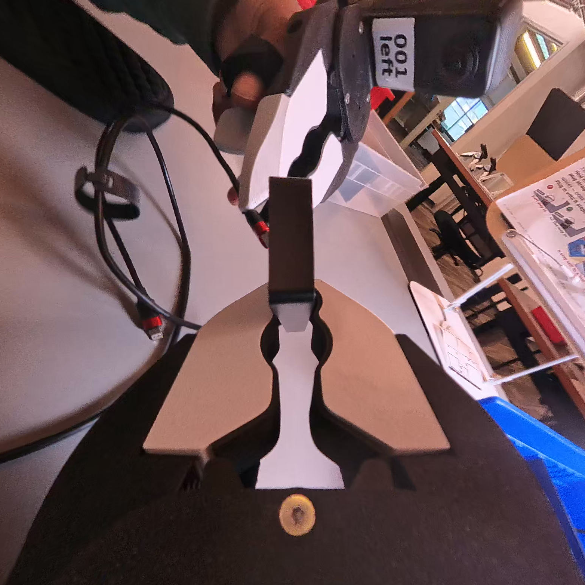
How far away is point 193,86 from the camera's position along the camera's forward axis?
1.325ft

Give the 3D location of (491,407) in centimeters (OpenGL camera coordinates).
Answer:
(14.6, -8.5, -21.4)

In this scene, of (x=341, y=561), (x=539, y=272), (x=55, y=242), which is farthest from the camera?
(x=539, y=272)

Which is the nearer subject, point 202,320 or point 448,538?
point 448,538

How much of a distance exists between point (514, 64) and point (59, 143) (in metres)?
6.673

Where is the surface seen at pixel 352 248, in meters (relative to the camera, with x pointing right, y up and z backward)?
(0.091, 0.064, -0.451)

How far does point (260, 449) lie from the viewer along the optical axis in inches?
2.81

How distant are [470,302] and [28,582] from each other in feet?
7.498

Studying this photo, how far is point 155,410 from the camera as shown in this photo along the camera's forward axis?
7.1 centimetres

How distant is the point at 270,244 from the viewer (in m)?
0.077

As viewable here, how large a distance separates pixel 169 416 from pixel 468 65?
0.224m

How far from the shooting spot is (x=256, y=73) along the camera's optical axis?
16.0 cm

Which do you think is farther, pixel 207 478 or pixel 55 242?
pixel 55 242

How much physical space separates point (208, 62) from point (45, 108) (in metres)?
0.126

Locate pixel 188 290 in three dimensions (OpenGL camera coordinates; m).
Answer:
(-0.074, 0.001, -0.217)

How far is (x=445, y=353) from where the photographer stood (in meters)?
0.440

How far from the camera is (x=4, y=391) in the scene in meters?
0.132

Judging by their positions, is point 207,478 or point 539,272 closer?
point 207,478

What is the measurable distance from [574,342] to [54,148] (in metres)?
0.544

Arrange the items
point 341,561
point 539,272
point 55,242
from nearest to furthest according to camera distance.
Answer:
point 341,561, point 55,242, point 539,272

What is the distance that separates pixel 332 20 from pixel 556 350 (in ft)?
5.808

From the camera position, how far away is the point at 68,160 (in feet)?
0.721

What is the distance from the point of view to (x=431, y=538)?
0.045m
